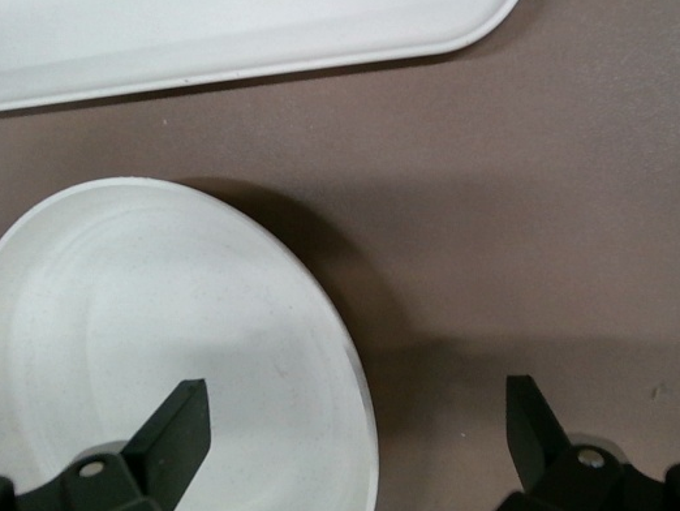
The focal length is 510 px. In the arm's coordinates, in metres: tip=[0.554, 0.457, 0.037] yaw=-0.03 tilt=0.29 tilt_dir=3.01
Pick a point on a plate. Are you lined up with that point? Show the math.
Plate: at (132, 286)
Spot straight below the gripper: (389, 347)
Gap right in the image ≈ -0.114 m
Gap up in the image ≈ 0.020 m
Image right, in the arm's axes = (cos(yaw), sin(yaw)) = (cos(-0.03), sin(-0.03)) = (1.000, -0.030)
Image up, in the arm's axes = (-sin(yaw), cos(yaw)) = (0.030, 1.000)
Move = gap right · image right + gap up · image up = -0.114 · (1.000, -0.030) + 0.020 · (0.030, 1.000) = (-0.113, 0.023) m
Target = tip + move = (0.554, 0.457) + (-0.113, 0.023) = (0.441, 0.480) m
Distance to move = √((-0.113)² + 0.023²) = 0.115 m
Lined up (within 0.02 m)? 0.115 ≥ 0.02, so no
